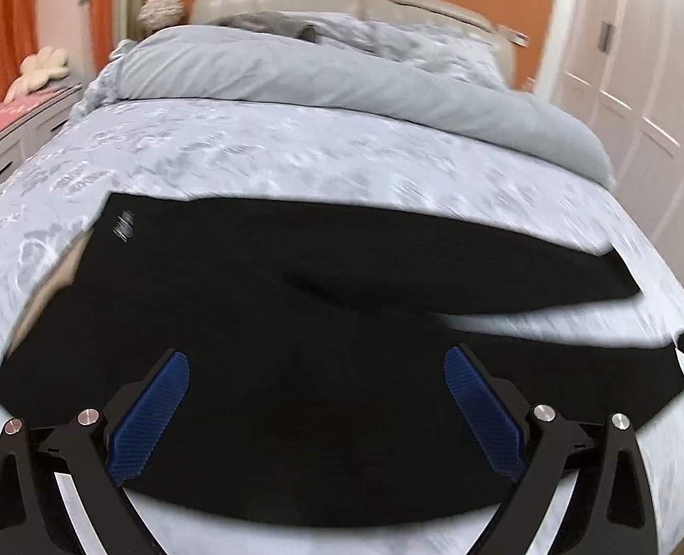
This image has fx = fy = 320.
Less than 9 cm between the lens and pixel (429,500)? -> no
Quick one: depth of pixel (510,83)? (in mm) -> 1416 mm
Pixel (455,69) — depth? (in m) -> 1.015 m
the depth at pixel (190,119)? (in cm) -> 60.7 cm
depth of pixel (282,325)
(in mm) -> 260 mm
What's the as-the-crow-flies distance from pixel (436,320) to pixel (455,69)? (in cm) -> 119.0 cm
